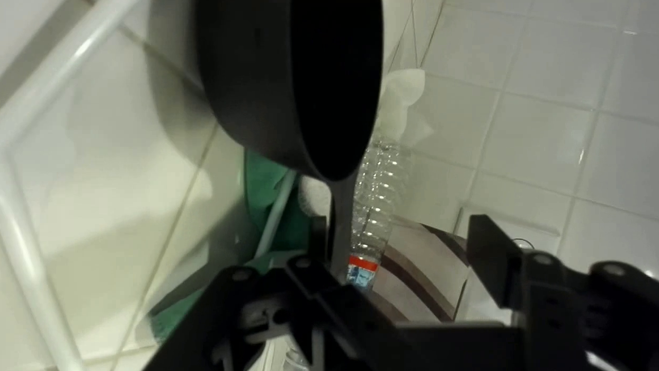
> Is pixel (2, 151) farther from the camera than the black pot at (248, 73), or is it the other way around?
Farther: the black pot at (248, 73)
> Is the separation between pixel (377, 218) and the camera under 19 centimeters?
No.
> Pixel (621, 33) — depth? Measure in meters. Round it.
It's roughly 0.47 meters from the lens.
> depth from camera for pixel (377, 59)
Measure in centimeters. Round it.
I'd say 19 centimeters.
